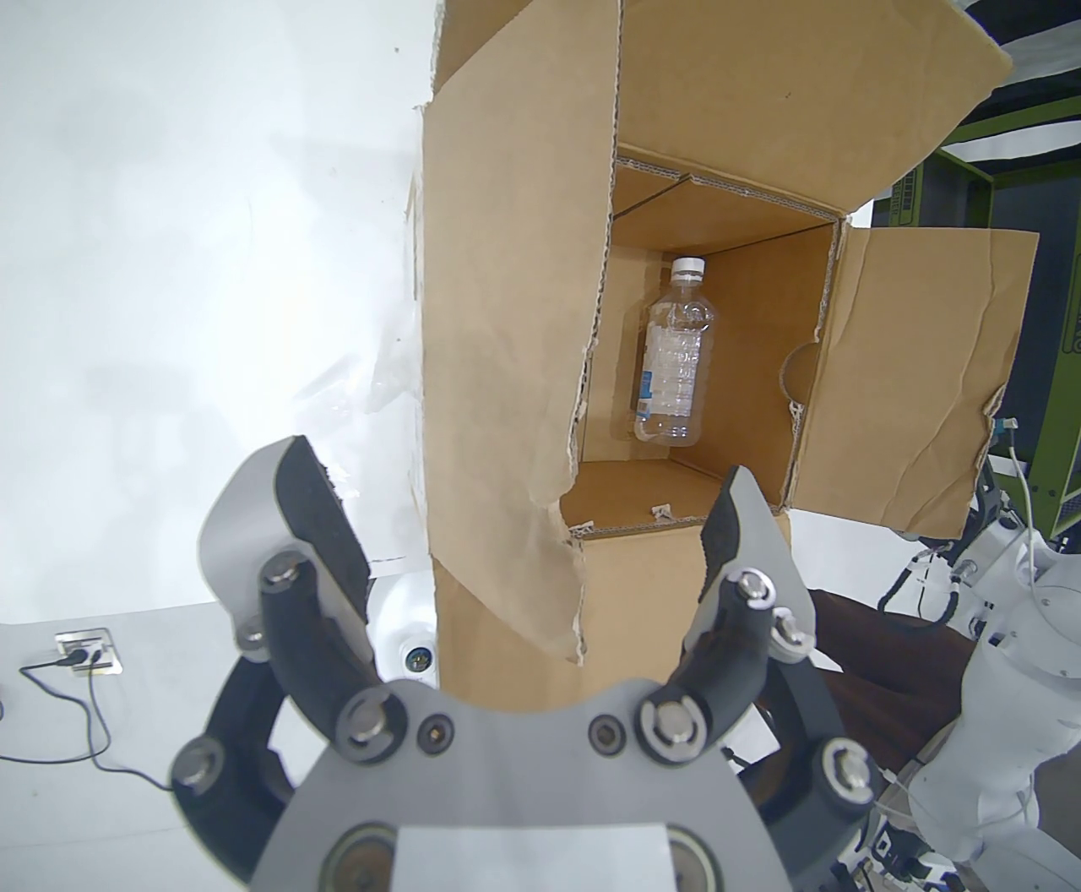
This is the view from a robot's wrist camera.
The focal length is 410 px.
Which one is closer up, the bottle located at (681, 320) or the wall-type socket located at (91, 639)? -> The bottle, by the look of it.
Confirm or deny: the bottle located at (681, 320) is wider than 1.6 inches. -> Yes.
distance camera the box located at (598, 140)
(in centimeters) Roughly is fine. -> The camera is 10 centimeters from the box located at (598, 140).
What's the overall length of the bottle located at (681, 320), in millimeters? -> 184 millimeters.
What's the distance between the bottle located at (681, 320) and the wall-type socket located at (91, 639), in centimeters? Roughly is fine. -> ~133 centimeters
